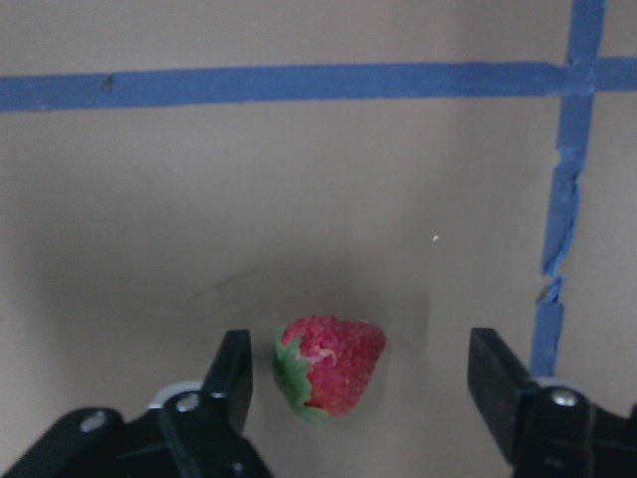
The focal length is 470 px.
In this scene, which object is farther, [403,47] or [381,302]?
[381,302]

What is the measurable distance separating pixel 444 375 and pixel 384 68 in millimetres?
106

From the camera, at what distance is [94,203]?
0.14 meters

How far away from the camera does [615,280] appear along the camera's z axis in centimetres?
15.6

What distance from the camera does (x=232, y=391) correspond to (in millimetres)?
116

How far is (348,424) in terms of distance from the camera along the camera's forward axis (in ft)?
0.56

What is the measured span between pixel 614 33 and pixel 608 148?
0.109ft

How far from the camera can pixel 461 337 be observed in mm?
161

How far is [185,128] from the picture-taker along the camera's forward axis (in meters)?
0.14

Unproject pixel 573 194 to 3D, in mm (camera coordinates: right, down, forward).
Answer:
(78, -14, 147)

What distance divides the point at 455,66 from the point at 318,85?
0.04 meters

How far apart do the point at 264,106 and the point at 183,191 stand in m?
0.04

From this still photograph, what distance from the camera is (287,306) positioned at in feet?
0.51

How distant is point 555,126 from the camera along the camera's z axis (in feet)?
0.46

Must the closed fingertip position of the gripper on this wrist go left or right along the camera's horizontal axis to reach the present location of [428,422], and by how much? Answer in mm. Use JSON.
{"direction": "right", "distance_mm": 26}

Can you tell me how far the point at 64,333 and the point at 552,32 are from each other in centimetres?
18.0

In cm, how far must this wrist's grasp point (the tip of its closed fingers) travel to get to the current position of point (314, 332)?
2.5

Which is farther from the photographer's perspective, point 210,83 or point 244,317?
point 244,317

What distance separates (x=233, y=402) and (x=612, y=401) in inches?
5.54

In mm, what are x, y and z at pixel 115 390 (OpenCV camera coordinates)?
(-74, 54, 164)

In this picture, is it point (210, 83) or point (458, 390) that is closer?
point (210, 83)

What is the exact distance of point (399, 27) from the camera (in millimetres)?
132

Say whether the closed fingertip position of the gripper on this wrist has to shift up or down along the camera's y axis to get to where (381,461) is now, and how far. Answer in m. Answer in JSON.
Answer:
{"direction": "down", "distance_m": 0.046}

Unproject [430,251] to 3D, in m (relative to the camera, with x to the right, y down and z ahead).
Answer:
(0.034, 0.005, 0.152)

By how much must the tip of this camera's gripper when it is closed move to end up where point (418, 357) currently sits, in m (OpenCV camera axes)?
(0.021, 0.003, 0.004)
